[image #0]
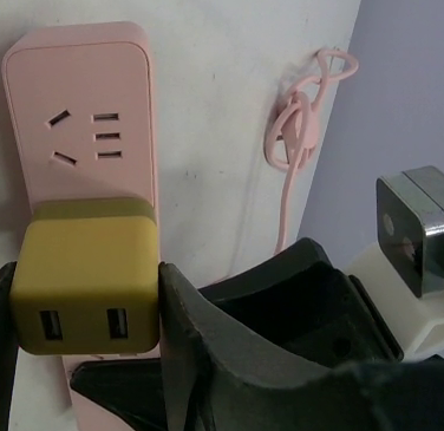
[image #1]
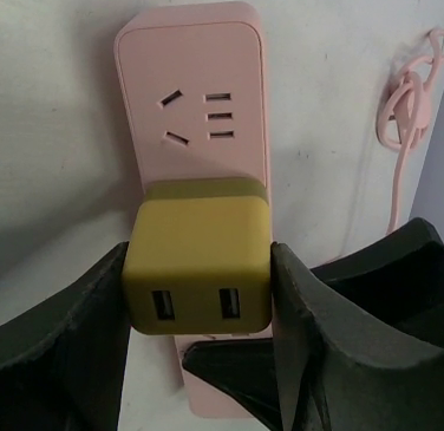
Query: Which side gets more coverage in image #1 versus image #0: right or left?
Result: Left.
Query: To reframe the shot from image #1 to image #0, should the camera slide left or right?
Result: Right.
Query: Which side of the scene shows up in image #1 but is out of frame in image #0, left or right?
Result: Left.
